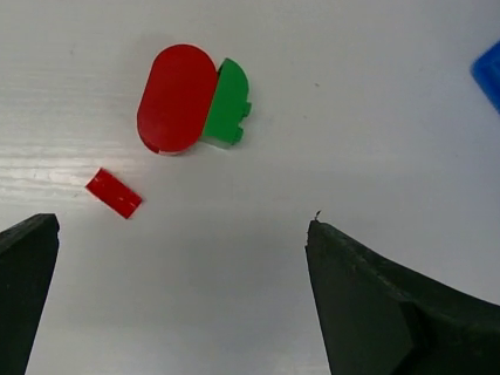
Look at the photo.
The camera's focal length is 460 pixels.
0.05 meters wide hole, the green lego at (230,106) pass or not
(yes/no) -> yes
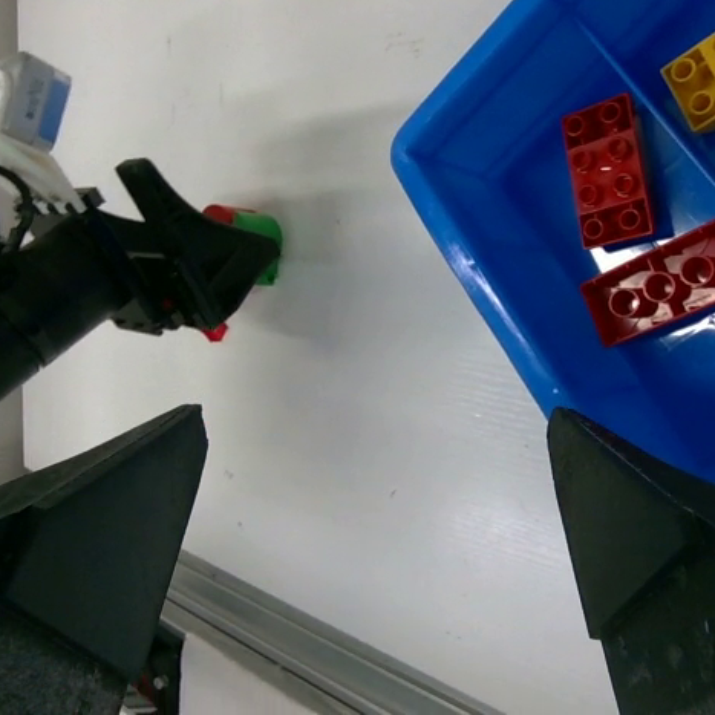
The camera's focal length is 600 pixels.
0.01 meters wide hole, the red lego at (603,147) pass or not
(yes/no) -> no
